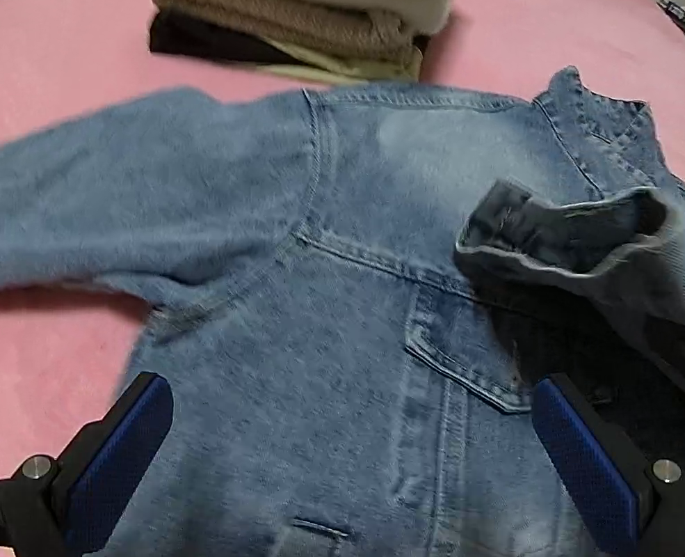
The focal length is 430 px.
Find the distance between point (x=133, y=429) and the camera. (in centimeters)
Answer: 8.9
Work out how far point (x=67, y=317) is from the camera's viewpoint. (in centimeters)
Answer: 19.0
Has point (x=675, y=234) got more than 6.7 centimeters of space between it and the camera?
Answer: Yep
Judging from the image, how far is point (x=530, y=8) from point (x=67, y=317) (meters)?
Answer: 0.753
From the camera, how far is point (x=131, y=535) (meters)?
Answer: 0.138
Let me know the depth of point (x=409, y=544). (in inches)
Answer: 6.0
